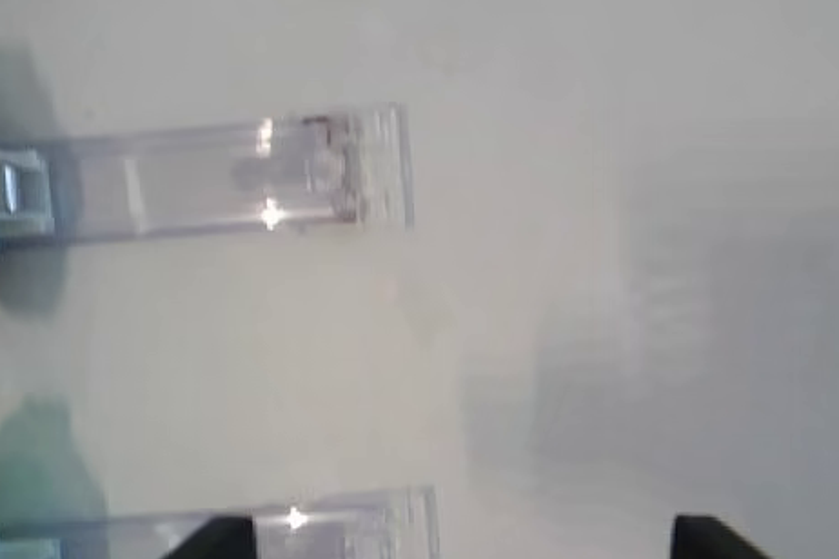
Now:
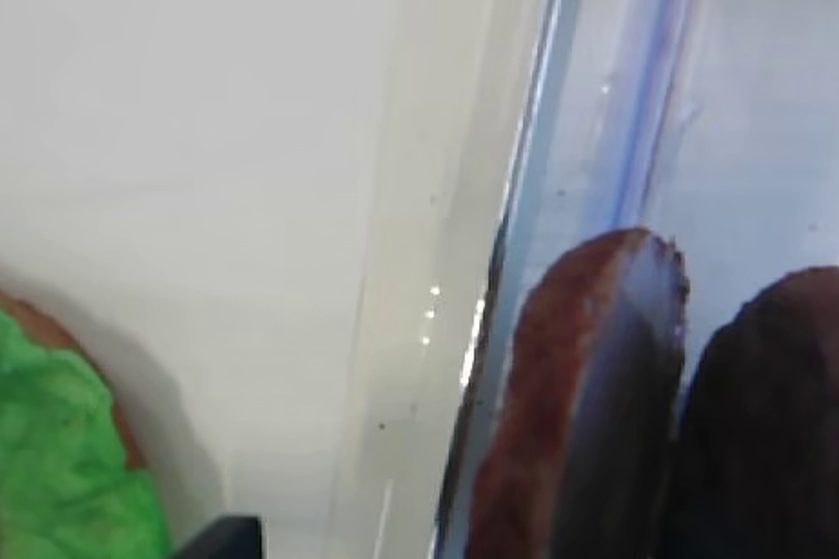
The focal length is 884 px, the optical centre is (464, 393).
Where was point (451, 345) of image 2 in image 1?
out of view
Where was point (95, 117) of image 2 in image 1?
out of view
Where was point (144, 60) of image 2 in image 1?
out of view
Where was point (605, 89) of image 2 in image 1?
out of view
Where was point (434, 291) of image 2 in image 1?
out of view
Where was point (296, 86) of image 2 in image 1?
out of view
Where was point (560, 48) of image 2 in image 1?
out of view
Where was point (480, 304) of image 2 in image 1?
out of view
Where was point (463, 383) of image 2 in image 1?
out of view
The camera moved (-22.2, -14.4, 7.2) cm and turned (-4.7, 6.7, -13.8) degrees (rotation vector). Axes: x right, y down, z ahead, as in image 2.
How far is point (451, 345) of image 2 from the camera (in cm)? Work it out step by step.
In image 1: out of view, so can't triangulate
Depth ≈ 19.1 cm
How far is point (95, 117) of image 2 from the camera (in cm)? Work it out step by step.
In image 1: out of view, so can't triangulate
Depth ≈ 17.9 cm
